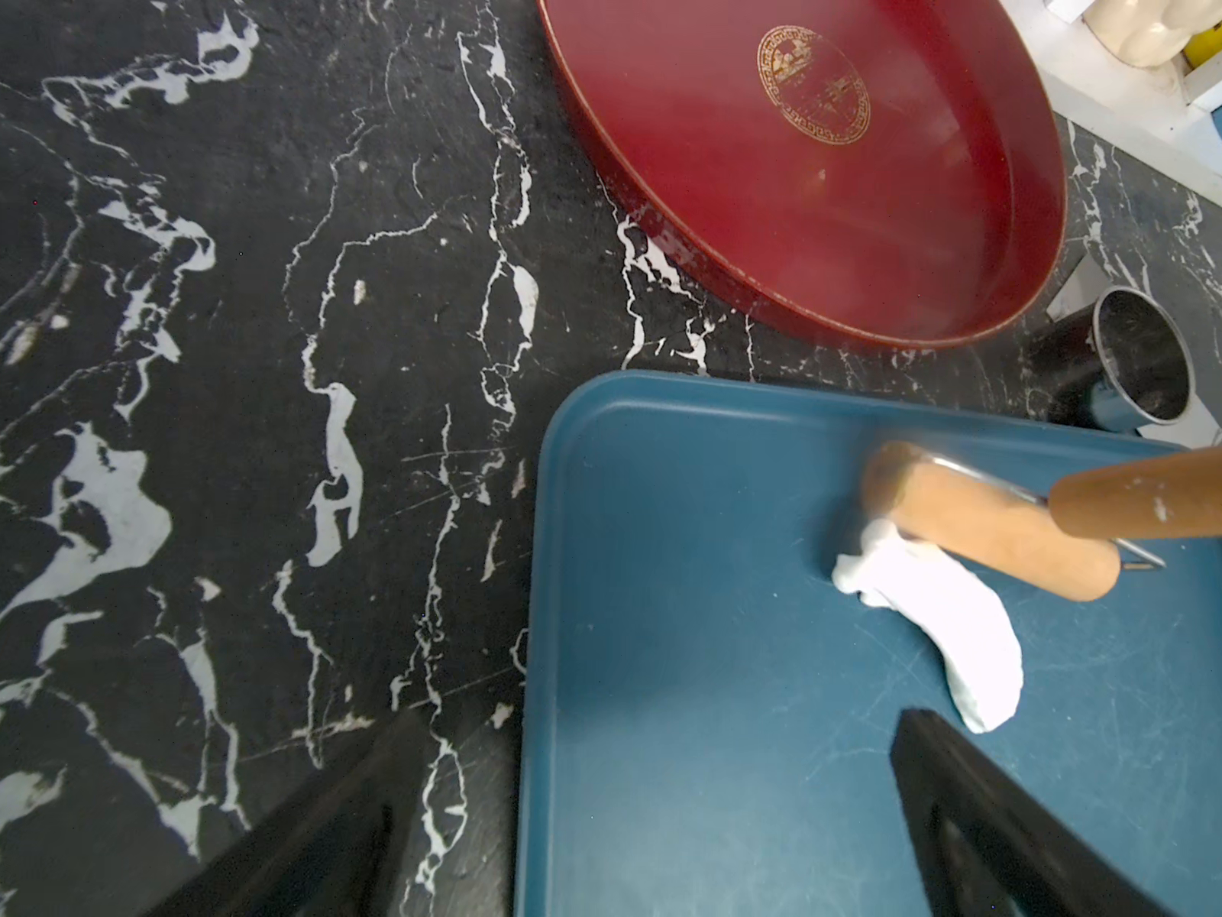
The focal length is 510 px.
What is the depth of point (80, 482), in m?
0.13
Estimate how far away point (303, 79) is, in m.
0.18
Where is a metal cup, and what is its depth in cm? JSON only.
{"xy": [1137, 358], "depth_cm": 27.9}
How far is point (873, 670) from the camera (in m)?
0.20
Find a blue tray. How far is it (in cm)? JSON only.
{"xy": [701, 794], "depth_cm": 16.5}
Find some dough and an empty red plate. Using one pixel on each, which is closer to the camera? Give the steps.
Dough: at (936, 620), depth ≈ 19.5 cm
Empty red plate: at (857, 199), depth ≈ 26.2 cm
Depths: 19.5 < 26.2
Answer: dough
